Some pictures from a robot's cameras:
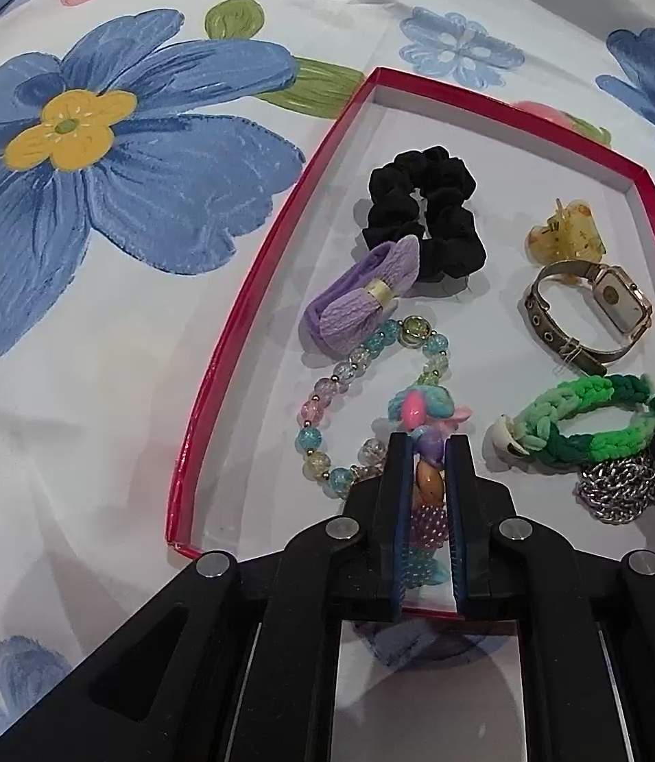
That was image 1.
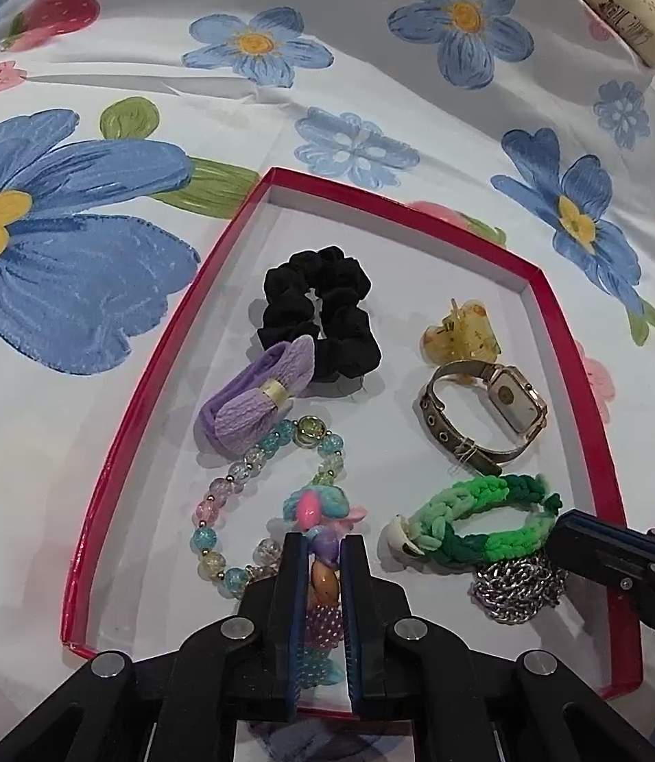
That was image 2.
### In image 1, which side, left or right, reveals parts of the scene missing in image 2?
left

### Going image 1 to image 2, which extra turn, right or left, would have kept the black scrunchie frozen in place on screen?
left

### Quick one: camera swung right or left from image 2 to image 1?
left

